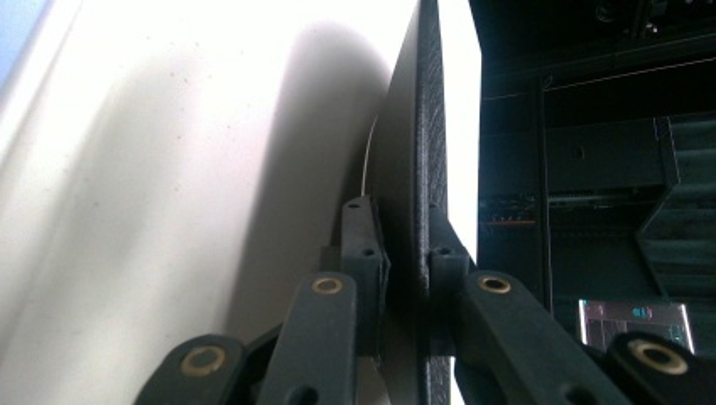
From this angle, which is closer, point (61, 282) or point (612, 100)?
point (61, 282)

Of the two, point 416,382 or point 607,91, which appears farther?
point 607,91

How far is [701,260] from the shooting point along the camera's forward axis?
1.664m

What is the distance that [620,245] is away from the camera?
1649mm

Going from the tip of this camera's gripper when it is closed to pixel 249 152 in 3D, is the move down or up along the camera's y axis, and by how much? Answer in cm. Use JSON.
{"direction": "up", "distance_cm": 2.2}

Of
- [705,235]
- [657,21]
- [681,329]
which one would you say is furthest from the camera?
[705,235]

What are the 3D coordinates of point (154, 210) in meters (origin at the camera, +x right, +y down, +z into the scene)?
(-0.048, 0.002, 0.086)

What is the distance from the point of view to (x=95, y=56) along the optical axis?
0.076 m

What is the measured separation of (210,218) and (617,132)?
162.6 cm

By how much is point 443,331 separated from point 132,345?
0.224 feet

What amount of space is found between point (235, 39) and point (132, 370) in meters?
0.093

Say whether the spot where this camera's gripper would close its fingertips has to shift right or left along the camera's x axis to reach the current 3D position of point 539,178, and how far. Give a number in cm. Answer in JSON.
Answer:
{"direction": "right", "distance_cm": 58.4}

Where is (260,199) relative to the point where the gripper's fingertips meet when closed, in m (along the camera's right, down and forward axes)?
(-0.040, -0.007, 0.006)

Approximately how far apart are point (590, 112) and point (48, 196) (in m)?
1.537

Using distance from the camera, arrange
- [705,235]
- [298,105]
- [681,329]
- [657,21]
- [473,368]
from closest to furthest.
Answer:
[473,368]
[298,105]
[657,21]
[681,329]
[705,235]

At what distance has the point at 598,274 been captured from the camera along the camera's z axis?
154.7 cm

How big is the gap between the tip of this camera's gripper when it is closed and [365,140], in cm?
8.4

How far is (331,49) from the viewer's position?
162mm

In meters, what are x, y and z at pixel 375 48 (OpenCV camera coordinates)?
(0.010, -0.086, 0.204)

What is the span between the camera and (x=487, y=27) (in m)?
1.290

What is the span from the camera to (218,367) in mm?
53

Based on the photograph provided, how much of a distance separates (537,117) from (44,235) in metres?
1.434

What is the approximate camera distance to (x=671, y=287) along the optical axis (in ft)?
5.513

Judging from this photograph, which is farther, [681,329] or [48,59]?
[681,329]

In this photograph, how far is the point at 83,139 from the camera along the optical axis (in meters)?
0.074

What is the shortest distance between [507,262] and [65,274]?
1914 mm

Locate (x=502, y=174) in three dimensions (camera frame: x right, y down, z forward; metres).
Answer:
(0.580, -0.111, 1.466)
